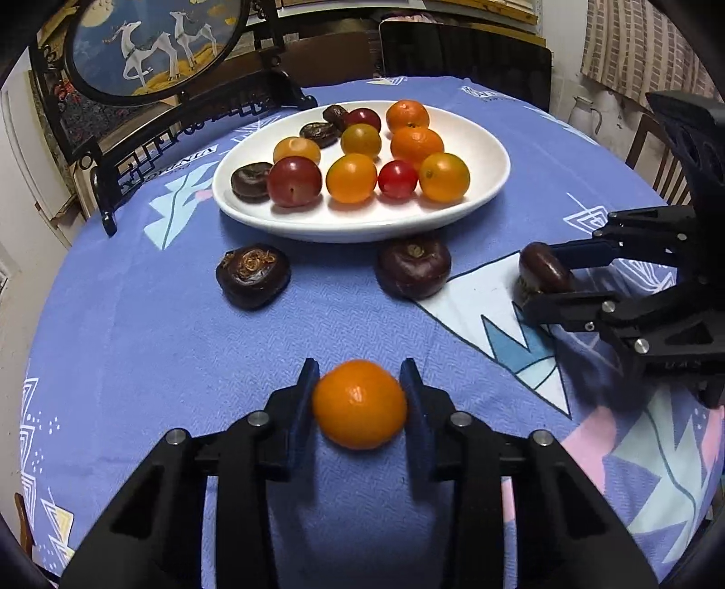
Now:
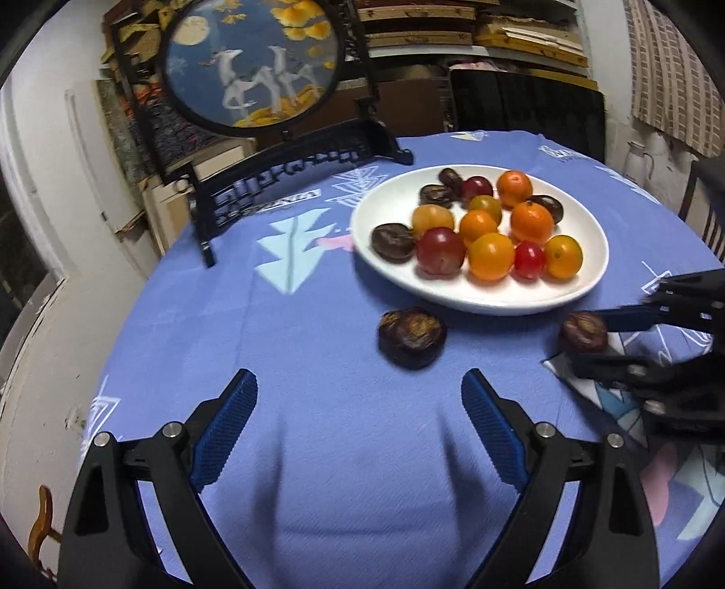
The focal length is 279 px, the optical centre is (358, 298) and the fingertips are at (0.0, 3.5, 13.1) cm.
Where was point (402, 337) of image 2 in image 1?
[232, 275]
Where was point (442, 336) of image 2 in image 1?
[279, 272]
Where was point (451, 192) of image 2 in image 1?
[333, 128]
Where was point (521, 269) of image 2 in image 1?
[386, 189]
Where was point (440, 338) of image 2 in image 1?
[277, 274]
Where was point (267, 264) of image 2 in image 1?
[152, 224]
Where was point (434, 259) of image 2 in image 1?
[283, 189]
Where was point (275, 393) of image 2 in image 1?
[130, 352]
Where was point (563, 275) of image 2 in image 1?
[443, 195]
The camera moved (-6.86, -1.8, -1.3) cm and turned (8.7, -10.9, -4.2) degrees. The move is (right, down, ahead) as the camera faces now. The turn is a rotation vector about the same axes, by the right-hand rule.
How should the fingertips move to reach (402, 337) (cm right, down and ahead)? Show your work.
In image 1: (232, 275)
Lens distortion: too large to triangulate
Depth by eye: about 16.8 cm
Right of the camera = (x - centre x) * depth / focal length = (402 - 358) * 16.8 / 279 = 2.6 cm
Down from the camera = (y - centre y) * depth / focal length = (337 - 298) * 16.8 / 279 = 2.3 cm
From the fingertips = (right, down, depth) - fingertips = (2.6, 2.3, 16.8) - (0.0, 3.5, 13.1) = (2.6, -1.2, 3.7) cm
Would the fingertips close on that exact spot? no
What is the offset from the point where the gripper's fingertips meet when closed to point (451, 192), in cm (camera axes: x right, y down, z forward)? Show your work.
In image 1: (333, 128)
Lens distortion: too large to triangulate
Depth by eye: about 28.4 cm
Right of the camera: about 10.4 cm
Down from the camera: about -11.8 cm
From the fingertips = (right, down, depth) - fingertips = (10.4, -11.8, 28.4) - (0.0, 3.5, 13.1) = (10.4, -15.3, 15.3) cm
Would the fingertips close on that exact spot? no
